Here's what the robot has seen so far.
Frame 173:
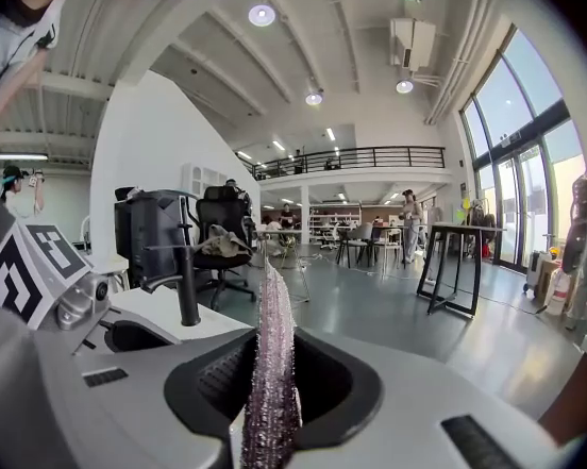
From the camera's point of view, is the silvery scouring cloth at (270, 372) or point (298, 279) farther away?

point (298, 279)

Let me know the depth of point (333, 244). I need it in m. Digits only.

5.02

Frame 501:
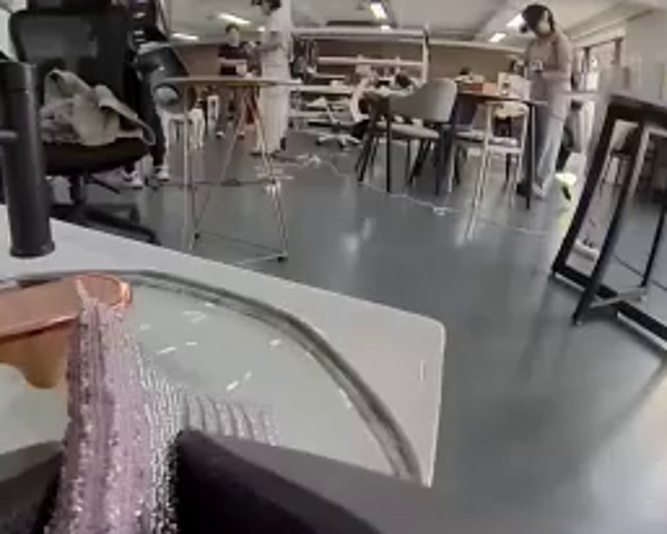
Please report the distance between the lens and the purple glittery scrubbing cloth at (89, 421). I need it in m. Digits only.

0.07

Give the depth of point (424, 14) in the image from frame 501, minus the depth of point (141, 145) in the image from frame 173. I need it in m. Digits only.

4.02

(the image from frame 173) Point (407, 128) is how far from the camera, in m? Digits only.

4.59

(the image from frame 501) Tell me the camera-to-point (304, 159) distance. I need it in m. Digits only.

3.52

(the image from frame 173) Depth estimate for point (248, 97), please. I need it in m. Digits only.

4.75

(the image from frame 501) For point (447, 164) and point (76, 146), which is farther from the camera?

point (447, 164)

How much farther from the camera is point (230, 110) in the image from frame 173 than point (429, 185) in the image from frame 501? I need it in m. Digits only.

2.13

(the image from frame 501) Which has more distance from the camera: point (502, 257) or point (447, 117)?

point (447, 117)

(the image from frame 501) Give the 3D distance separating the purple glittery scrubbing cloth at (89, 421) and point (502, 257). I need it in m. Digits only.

2.07

